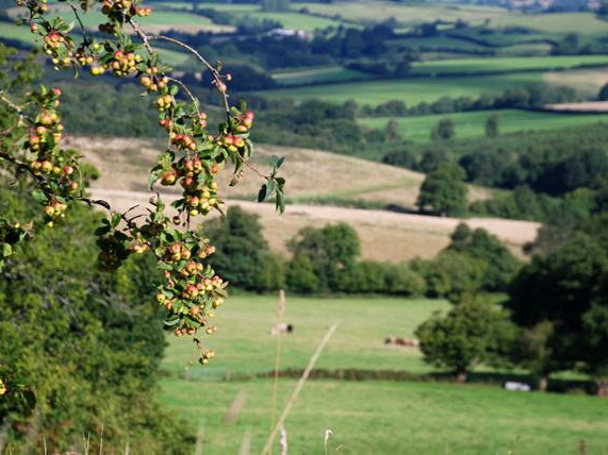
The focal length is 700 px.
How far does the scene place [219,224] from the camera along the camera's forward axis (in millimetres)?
65582

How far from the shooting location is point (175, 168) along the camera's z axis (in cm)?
261

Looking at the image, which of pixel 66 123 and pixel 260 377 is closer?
pixel 260 377

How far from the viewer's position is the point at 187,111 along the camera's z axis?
109 inches

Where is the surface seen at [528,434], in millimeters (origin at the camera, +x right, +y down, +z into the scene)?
(11455, 10561, 35419)

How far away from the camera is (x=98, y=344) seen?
21.4 meters

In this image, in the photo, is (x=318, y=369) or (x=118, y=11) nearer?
(x=118, y=11)

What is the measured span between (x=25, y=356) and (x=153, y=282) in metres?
12.5

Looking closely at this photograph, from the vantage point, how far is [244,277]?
6906 centimetres

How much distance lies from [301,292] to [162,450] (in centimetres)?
5886

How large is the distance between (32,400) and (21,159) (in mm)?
1152

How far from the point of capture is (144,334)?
2562 centimetres

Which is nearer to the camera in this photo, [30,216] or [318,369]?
[30,216]

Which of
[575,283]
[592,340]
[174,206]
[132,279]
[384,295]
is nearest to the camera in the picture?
[174,206]

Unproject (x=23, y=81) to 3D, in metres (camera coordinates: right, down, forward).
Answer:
(-7.65, -4.00, 19.12)

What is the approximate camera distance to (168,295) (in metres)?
2.86

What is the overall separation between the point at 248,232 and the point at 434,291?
24538 mm

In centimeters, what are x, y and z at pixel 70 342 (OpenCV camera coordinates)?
(-629, 312, 1888)

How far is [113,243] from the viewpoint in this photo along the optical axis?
2952mm

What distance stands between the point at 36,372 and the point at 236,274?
5347cm

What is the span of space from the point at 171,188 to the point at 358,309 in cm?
2214

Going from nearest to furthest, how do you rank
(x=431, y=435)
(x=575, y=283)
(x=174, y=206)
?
(x=174, y=206), (x=431, y=435), (x=575, y=283)

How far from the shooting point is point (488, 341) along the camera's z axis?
47720mm
